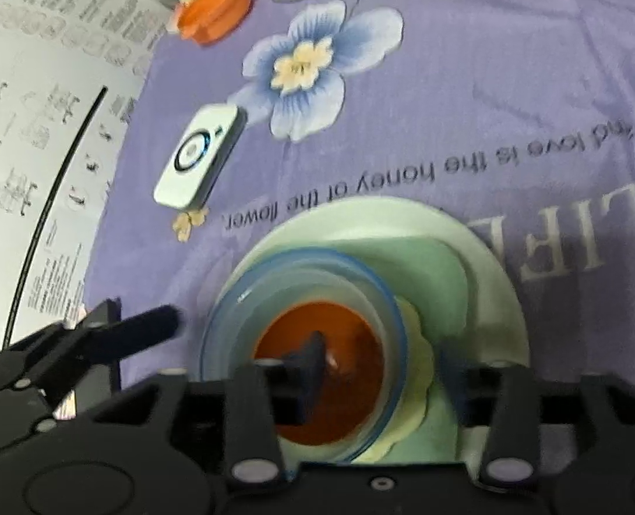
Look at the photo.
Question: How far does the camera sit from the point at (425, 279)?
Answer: The camera is separated from the point at (425, 279) by 21.0 cm.

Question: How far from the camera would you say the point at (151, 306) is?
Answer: The estimated depth of the point at (151, 306) from the camera is 33.8 cm.

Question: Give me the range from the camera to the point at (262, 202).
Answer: Seen from the camera, the point at (262, 202) lies at a depth of 30.9 cm.

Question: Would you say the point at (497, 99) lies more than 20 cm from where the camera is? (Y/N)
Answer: Y

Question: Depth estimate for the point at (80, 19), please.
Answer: The point at (80, 19) is at a depth of 52.1 cm.

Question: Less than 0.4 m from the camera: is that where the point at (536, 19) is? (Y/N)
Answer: Y

